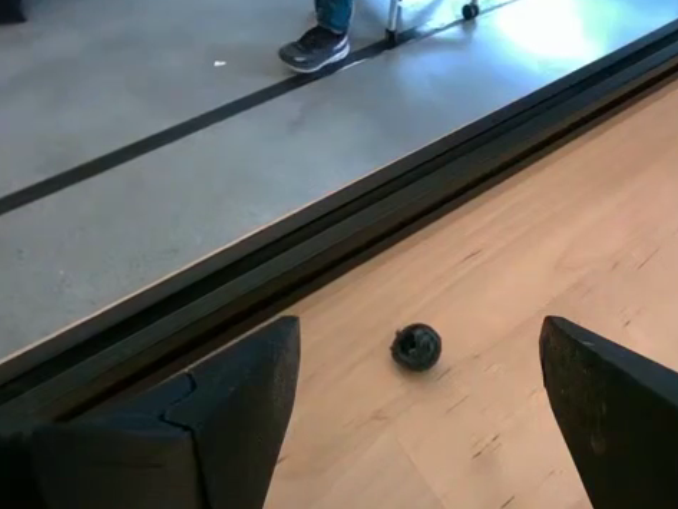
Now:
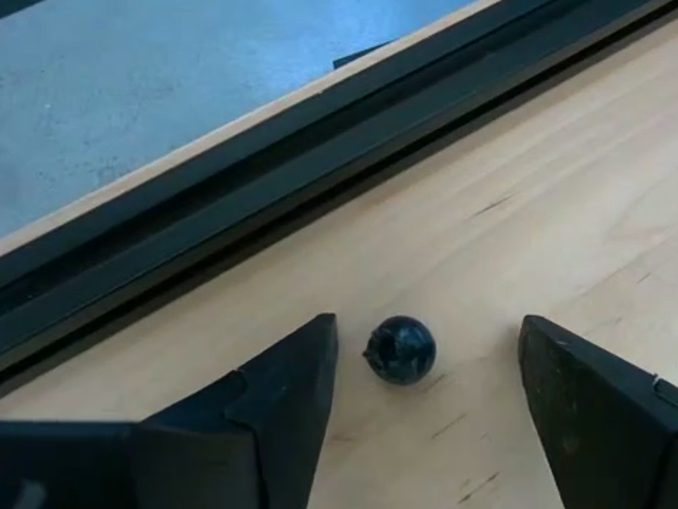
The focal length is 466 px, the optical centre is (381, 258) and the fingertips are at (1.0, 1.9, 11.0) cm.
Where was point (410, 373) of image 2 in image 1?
[425, 360]
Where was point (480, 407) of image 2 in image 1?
[480, 389]
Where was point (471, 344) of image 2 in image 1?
[468, 347]
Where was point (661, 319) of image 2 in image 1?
[603, 319]
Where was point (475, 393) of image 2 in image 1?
[475, 379]
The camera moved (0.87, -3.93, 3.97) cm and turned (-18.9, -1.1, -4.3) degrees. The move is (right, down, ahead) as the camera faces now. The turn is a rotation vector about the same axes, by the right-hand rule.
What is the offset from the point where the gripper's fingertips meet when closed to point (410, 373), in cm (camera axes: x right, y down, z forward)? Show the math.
In image 1: (425, 360)
Lens distortion: small
Corrected for the turn = (425, 360) rotated by (18.9, 1.1, 4.3) degrees = (431, 208)
Parallax in y = 208 - 373 = -165 px
Pixels from centre = 208 - 258 = -50 px
Depth = (focal length * move down - pixels from centre * move ahead) / parallax = (466 * (-3.93) - (-50) * 3.97) / (-165) = (-1831.38 - (-198.5)) / (-165) = -1632.88 / (-165) = 9.9 cm
Right of the camera = (x - centre x) * depth / focal length = (410 - 381) * 9.9 / 466 = 0.6 cm
Down from the camera = (y - centre y) * depth / focal length = (373 - 258) * 9.9 / 466 = 2.4 cm
Offset = (right, down, depth) - fingertips = (0.6, 2.4, 9.9) - (1.0, 1.9, 11.0) = (-0.4, 0.5, -1.1) cm
Between the fingers? yes
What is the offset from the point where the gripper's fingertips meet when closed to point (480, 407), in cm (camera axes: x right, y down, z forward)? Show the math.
In image 1: (480, 389)
Lens distortion: small
Corrected for the turn = (480, 389) rotated by (18.9, 1.1, 4.3) degrees = (481, 239)
Parallax in y = 239 - 407 = -168 px
Pixels from centre = 239 - 258 = -19 px
Depth = (focal length * move down - pixels from centre * move ahead) / parallax = (466 * (-3.93) - (-19) * 3.97) / (-168) = (-1831.38 - (-75.43)) / (-168) = -1755.95 / (-168) = 10.5 cm
Right of the camera = (x - centre x) * depth / focal length = (480 - 381) * 10.5 / 466 = 2.2 cm
Down from the camera = (y - centre y) * depth / focal length = (407 - 258) * 10.5 / 466 = 3.4 cm
Offset = (right, down, depth) - fingertips = (2.2, 3.4, 10.5) - (1.0, 1.9, 11.0) = (1.2, 1.5, -0.5) cm
Between the fingers? maybe
